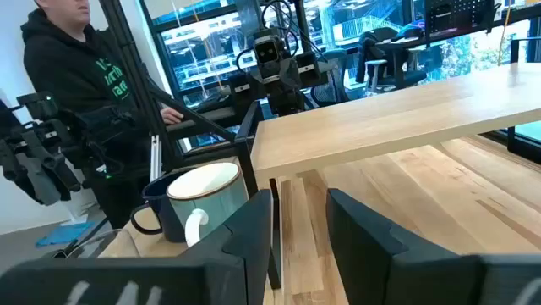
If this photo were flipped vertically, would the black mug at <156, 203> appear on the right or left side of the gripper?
left
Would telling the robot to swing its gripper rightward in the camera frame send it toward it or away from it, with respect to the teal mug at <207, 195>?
away from it
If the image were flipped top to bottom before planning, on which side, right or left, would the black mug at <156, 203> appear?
left
